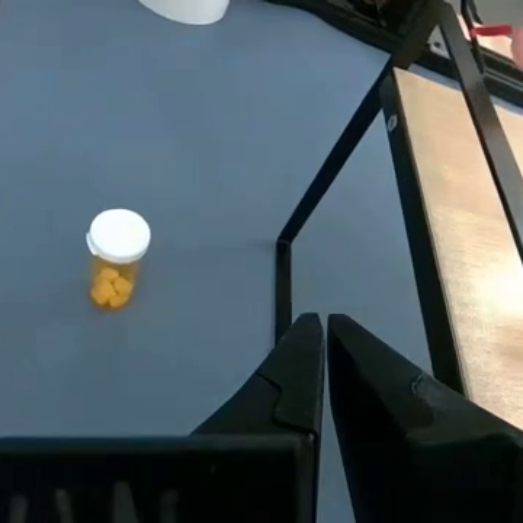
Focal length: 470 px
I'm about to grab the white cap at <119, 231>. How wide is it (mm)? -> 26 millimeters
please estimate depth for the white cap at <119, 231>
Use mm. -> 214 millimeters
